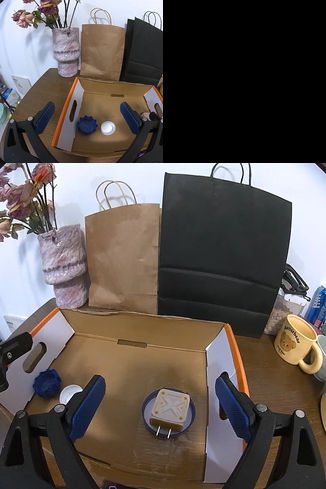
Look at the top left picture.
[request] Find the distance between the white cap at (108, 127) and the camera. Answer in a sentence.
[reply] It's about 171 mm away.
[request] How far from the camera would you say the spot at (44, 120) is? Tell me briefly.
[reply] About 73 mm.
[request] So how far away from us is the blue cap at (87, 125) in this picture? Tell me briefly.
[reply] Close to 183 mm.
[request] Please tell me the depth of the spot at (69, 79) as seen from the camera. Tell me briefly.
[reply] About 377 mm.
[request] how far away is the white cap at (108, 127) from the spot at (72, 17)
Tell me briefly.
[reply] Roughly 479 mm.
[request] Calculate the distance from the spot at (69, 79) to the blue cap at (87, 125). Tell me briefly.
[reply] Somewhere around 243 mm.
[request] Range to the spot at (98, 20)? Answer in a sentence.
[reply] It's about 286 mm away.
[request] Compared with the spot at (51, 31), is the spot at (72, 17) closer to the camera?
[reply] Yes
